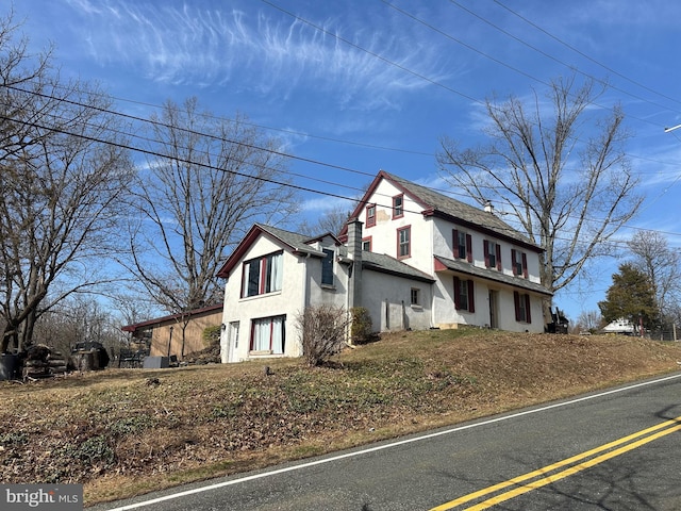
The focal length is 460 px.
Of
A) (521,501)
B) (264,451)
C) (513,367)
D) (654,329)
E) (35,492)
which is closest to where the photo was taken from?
(521,501)

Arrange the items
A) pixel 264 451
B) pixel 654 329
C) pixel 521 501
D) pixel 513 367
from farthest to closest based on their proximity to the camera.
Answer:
pixel 654 329
pixel 513 367
pixel 264 451
pixel 521 501

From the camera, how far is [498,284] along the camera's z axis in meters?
27.9

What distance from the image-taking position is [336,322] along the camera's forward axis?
15.1 meters

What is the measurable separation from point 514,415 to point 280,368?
6.67 meters

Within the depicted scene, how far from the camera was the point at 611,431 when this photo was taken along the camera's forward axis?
7699mm

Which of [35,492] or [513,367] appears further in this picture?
[513,367]

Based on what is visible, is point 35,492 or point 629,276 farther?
point 629,276

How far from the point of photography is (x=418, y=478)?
593 centimetres

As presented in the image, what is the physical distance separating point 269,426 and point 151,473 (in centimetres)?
269

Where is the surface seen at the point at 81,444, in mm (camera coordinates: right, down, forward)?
(-4440, 3236, 7914)

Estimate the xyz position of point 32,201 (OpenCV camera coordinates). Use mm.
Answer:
(-10010, -1746, 15008)

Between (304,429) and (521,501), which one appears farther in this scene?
(304,429)

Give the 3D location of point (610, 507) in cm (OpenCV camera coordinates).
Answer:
(270, 252, 463)

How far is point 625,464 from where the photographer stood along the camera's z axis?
588 centimetres

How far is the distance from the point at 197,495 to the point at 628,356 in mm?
18395

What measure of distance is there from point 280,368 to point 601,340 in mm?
15744

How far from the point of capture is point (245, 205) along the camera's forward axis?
36.0 metres

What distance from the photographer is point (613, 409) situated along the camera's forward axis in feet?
32.0

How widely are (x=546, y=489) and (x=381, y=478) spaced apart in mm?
2005

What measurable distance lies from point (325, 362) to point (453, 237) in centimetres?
1486

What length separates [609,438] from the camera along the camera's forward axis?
7.27 meters

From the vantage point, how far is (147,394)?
1070 centimetres
